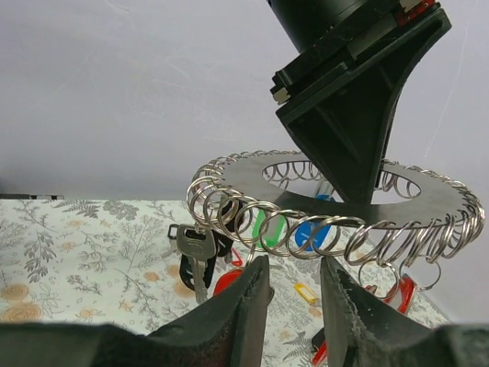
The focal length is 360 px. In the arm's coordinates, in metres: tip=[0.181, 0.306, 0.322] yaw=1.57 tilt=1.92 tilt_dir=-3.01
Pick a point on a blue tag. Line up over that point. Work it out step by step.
Blue tag: pixel (305, 230)
Going straight down, the gripper lands at: (295, 263)
Error right in the picture ≈ -0.001 m
Error up in the picture ≈ 0.001 m
Picture right, in the arm's axes = (cos(yaw), sin(yaw)) = (cos(1.57), sin(1.57)) = (0.001, 1.000)
Picture up, in the arm's axes = (-sin(yaw), cos(yaw)) = (-1.000, 0.001)
Move = error right * picture right + error up * picture up = -0.001 * (0.001, 1.000) + 0.001 * (-1.000, 0.001) = (-0.001, -0.001) m
Target = tip + move = (0.181, 0.306) + (-0.001, -0.001) = (0.180, 0.305) m
Length of the move = sqrt((-0.001)^2 + (-0.001)^2) = 0.001 m
Lined up before the move (within 0.02 m)? 0.001 < 0.02, so yes
